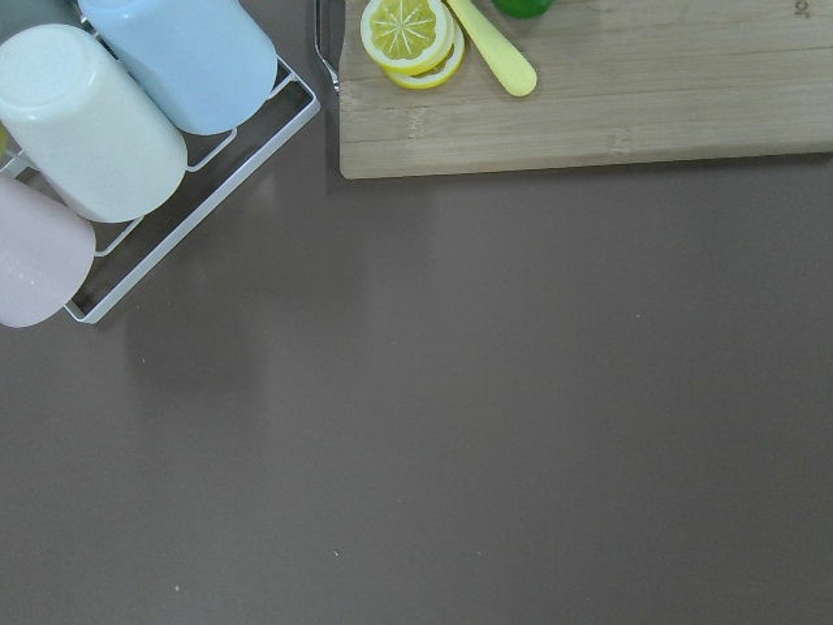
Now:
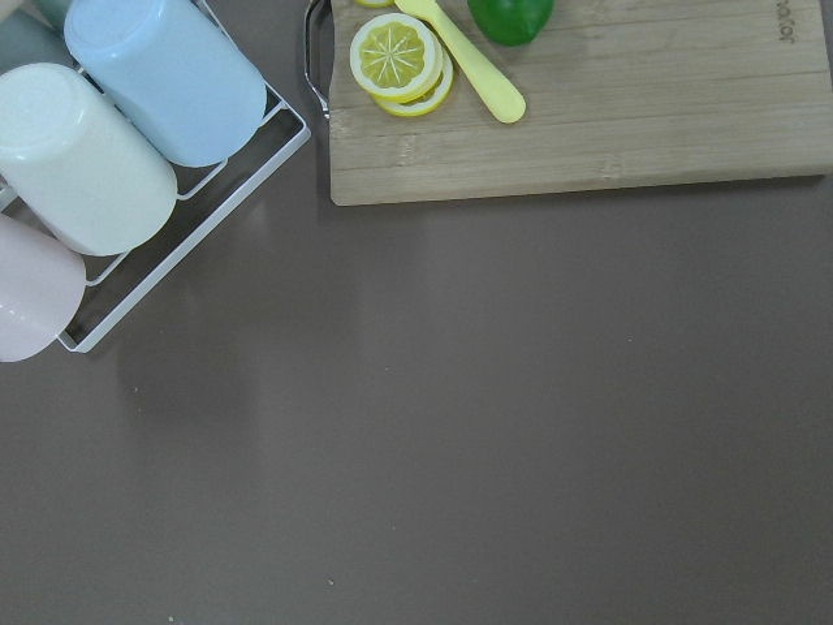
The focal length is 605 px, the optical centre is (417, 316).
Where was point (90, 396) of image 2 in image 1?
[98, 366]
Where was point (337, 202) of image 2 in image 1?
[346, 175]
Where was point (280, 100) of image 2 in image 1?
[290, 72]
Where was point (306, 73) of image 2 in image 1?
[316, 45]
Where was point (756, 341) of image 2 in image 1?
[765, 318]
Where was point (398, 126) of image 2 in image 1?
[409, 99]
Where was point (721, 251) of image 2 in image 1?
[731, 228]
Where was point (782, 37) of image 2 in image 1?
[797, 11]
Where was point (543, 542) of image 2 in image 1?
[548, 515]
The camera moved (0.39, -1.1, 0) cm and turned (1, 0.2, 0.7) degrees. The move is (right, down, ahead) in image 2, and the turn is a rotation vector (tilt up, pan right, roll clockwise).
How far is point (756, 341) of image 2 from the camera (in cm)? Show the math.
Match in image 1: (765, 318)
Lens distortion: small
With the camera's turn undone = (765, 318) rotated by (-1, -0.2, -0.7) degrees = (762, 324)
Shift in y = 324 - 341 = -17 px
Pixels from centre = 324 - 316 = 8 px
Depth = (focal length * move down - pixels from centre * move ahead) / shift = (605 * (-1.1) - 8 * 0) / (-17) = (-665.5 - 0) / (-17) = -665.5 / (-17) = 39.1 cm
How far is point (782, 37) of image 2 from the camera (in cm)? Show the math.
Match in image 1: (797, 11)
Lens distortion: small
With the camera's turn undone = (797, 11) rotated by (-1, -0.2, -0.7) degrees = (787, 20)
Shift in y = 20 - 37 = -17 px
Pixels from centre = 20 - 316 = -296 px
Depth = (focal length * move down - pixels from centre * move ahead) / shift = (605 * (-1.1) - (-296) * 0) / (-17) = (-665.5 - 0) / (-17) = -665.5 / (-17) = 39.1 cm
